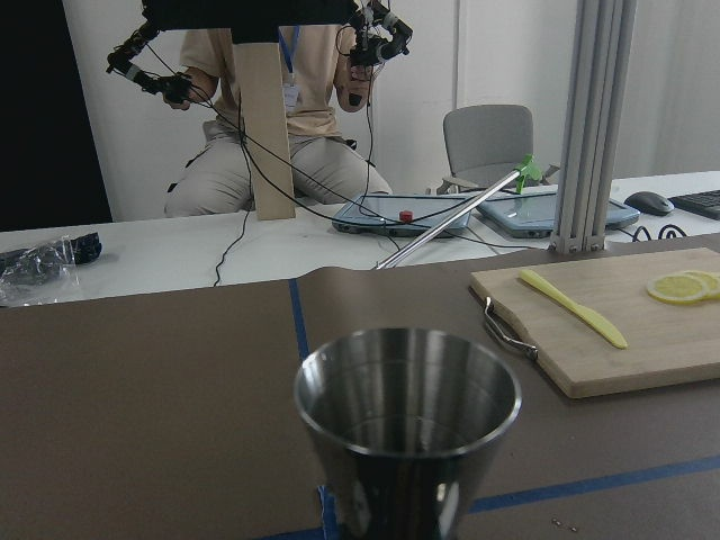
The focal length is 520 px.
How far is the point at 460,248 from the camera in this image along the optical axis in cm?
105.1

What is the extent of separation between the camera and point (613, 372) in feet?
1.451

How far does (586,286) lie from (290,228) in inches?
29.57

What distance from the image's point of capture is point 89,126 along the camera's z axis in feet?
7.222

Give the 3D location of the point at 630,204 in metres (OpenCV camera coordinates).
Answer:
(0.641, -0.164, 1.241)

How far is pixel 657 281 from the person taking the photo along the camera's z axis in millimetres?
585

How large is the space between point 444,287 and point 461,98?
2.197 m

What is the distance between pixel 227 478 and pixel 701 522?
0.310 m

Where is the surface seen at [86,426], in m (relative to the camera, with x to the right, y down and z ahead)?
(-0.226, 0.127, 0.430)

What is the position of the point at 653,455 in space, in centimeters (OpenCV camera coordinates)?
(21.1, 13.2, 37.7)

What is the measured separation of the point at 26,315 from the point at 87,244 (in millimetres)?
460

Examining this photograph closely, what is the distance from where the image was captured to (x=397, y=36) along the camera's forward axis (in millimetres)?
1217

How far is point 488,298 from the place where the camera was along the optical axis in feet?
1.926

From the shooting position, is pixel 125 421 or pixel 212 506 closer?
pixel 212 506

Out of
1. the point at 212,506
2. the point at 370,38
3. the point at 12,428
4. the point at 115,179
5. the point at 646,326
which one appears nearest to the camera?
the point at 212,506

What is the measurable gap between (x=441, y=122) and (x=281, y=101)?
160.9cm

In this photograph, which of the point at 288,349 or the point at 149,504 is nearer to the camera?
the point at 149,504

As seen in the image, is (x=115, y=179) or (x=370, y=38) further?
(x=115, y=179)

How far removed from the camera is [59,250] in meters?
0.937

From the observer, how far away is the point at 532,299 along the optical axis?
0.571 meters

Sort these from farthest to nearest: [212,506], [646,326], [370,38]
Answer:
[370,38], [646,326], [212,506]

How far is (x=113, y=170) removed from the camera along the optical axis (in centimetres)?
236.2
